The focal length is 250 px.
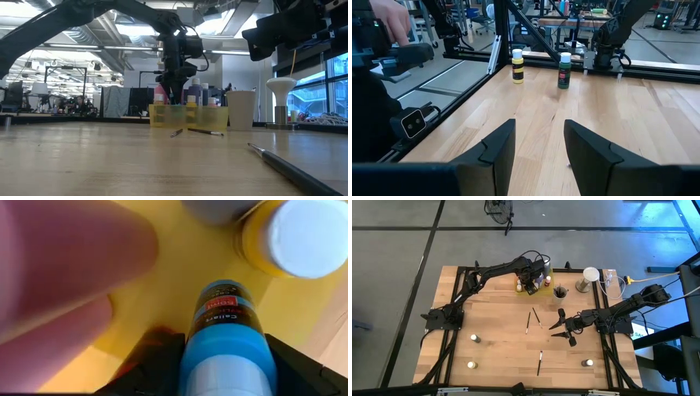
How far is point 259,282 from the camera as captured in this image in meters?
0.175

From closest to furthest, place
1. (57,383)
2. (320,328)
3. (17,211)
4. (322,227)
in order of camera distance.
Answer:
(17,211) < (322,227) < (320,328) < (57,383)

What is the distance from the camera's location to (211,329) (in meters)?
0.083

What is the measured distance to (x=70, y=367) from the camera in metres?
0.209

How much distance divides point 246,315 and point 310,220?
39 mm

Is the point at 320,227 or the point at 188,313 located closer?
the point at 320,227

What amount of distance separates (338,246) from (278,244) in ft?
0.059

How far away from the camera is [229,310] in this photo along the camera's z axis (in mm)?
94

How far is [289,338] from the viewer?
0.180 meters

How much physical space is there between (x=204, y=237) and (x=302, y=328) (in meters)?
0.096

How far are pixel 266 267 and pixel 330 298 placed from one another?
0.109 metres

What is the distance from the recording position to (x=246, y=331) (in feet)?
0.265

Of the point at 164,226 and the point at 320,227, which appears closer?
the point at 320,227

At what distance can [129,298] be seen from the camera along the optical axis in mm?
191

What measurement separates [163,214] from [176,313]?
0.071m

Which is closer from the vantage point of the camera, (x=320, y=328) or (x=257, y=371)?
(x=257, y=371)

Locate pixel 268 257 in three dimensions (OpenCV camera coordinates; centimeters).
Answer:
(3.1, -1.4, 8.2)

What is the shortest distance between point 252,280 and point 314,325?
57mm

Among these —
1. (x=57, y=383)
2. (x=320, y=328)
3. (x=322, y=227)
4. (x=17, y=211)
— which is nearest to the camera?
(x=17, y=211)

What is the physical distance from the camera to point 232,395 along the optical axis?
59 mm

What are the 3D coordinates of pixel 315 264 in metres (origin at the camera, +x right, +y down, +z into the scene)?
(0.043, -0.010, 0.074)

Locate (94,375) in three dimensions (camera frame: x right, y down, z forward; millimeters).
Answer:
(-63, 62, 208)

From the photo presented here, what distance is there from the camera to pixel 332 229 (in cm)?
7.1
